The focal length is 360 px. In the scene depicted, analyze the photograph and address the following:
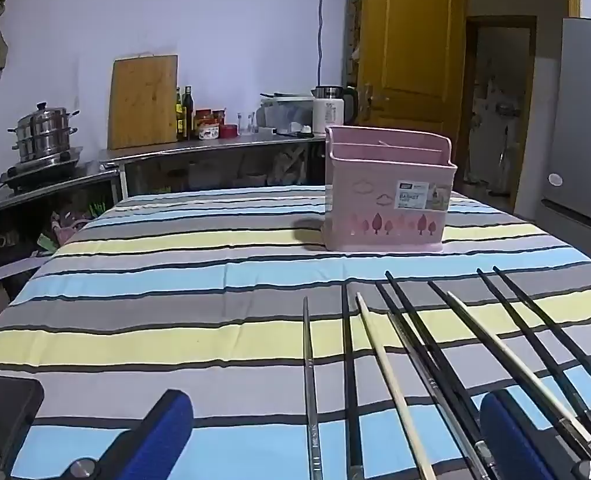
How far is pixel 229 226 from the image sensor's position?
0.481m

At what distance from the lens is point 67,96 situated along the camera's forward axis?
132.3 centimetres

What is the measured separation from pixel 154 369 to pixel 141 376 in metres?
0.012

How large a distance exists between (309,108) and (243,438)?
1.675 m

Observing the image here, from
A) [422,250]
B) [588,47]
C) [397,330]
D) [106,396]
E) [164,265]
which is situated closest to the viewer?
[106,396]

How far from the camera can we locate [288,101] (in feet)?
5.412

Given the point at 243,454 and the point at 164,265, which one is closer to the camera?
the point at 243,454

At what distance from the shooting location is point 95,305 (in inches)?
11.87

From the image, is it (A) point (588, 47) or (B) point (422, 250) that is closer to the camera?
(B) point (422, 250)

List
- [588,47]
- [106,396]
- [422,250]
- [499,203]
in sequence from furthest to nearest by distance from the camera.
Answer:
1. [499,203]
2. [588,47]
3. [422,250]
4. [106,396]

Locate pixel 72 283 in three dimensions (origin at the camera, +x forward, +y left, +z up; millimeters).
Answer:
(335, 245, -38)

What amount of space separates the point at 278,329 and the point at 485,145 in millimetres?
4179

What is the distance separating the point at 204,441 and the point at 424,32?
84.87 inches

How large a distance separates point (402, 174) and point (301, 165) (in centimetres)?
156.4

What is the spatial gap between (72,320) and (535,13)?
3.600 metres

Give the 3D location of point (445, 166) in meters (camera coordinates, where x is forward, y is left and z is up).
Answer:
(0.377, -0.167, 0.088)

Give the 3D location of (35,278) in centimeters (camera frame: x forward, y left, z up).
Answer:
(34.9, 31.6, -3.3)

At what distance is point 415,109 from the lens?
6.140ft

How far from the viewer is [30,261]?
42.78 inches

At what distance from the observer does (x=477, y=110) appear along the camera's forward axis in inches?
134.99

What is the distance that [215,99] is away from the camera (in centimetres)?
168.7

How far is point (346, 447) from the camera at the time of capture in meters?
0.168

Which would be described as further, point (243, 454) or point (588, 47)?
point (588, 47)
